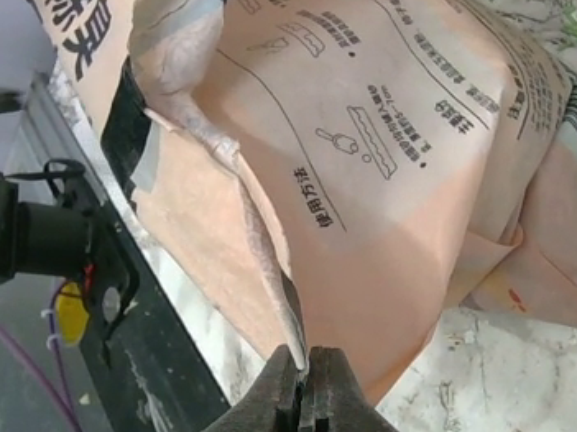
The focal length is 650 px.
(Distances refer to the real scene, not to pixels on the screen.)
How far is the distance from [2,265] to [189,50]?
41.4 cm

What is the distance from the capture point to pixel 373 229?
165 millimetres

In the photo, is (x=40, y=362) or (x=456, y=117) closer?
(x=456, y=117)

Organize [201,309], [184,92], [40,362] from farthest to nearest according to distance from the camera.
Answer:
[40,362]
[201,309]
[184,92]

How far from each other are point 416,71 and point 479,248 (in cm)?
5.3

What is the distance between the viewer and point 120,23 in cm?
18.0

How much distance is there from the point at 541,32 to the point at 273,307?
0.657 ft

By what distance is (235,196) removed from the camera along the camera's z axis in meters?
0.149

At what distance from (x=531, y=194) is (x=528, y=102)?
1.17 inches

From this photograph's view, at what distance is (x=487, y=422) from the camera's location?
0.264 metres

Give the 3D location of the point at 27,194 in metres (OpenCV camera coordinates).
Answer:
(-0.291, -0.022, 0.752)

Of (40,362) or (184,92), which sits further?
(40,362)

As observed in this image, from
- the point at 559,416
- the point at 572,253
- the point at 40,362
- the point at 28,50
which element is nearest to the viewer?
the point at 572,253

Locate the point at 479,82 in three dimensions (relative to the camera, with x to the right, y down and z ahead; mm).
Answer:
(54, -37, 181)

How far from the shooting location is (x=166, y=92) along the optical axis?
0.554 feet

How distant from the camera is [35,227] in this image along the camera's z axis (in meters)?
0.554

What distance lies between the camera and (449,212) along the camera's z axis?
167 mm

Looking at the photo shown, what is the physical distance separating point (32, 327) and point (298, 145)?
0.615 metres

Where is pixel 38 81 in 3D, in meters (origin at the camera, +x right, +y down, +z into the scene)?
(-0.290, -0.155, 0.795)

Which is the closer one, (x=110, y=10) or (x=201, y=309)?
(x=110, y=10)

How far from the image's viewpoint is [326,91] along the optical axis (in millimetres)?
178

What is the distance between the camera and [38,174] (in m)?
0.621
